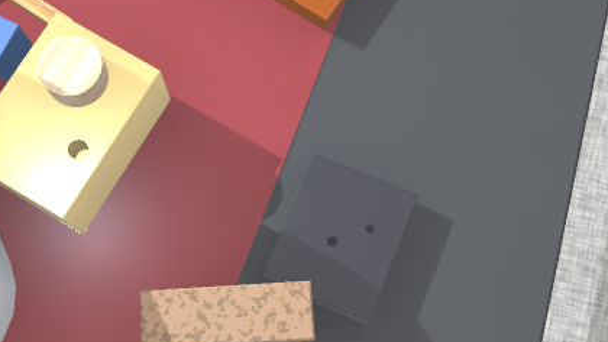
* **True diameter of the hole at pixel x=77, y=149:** 0.4 inches
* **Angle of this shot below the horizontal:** 75°
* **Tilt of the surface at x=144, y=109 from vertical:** 1°
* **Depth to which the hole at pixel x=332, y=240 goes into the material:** 0.2 inches
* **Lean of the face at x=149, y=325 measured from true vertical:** 88°
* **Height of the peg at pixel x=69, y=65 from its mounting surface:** 0.6 inches
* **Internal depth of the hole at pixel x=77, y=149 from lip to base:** 0.7 inches
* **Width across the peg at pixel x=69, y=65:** 1.2 inches
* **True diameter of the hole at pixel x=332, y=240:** 0.2 inches
